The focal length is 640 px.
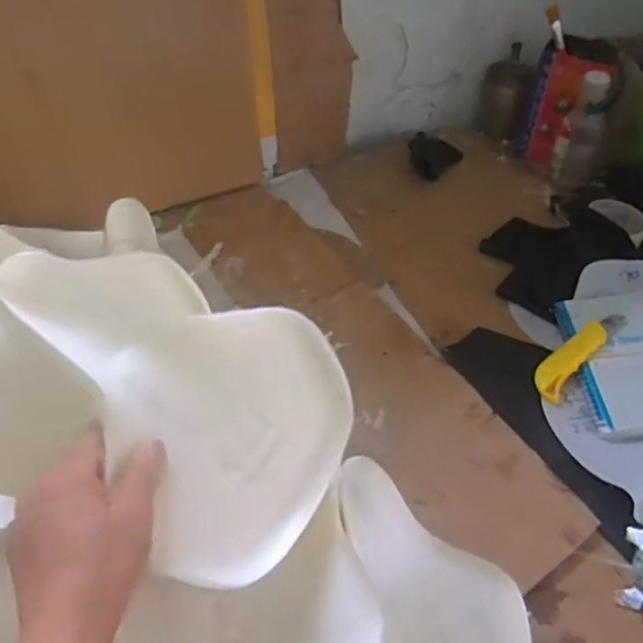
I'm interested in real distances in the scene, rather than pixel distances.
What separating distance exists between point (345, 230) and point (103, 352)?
0.601 meters

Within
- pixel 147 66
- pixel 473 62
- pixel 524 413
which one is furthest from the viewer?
pixel 473 62

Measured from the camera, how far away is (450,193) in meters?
1.011

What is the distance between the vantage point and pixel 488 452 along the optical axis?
2.356ft

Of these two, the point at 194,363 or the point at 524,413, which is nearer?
the point at 194,363

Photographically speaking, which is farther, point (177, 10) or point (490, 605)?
point (177, 10)

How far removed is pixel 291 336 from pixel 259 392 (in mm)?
47

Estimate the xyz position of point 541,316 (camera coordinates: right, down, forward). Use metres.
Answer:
(0.294, -0.008, 0.844)

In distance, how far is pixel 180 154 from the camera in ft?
3.046

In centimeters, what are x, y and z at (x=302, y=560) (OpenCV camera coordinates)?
(-1.3, 16.4, 45.6)

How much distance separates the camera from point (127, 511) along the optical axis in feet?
1.213

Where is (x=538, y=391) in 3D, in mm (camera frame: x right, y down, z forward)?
(259, 83, 762)

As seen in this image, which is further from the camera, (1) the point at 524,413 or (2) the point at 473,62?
(2) the point at 473,62

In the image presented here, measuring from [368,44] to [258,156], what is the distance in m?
0.260

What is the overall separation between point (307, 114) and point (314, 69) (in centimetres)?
7.2

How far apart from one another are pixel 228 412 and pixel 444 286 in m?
0.506

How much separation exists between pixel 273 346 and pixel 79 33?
55.8 cm

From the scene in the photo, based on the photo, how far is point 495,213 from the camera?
98.7 cm

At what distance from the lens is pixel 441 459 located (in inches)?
28.30

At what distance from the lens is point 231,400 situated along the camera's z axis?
1.491 ft

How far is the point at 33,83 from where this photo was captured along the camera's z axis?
792 mm

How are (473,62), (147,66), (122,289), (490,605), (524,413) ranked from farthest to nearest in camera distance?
(473,62)
(147,66)
(524,413)
(490,605)
(122,289)

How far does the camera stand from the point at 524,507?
68.4 centimetres
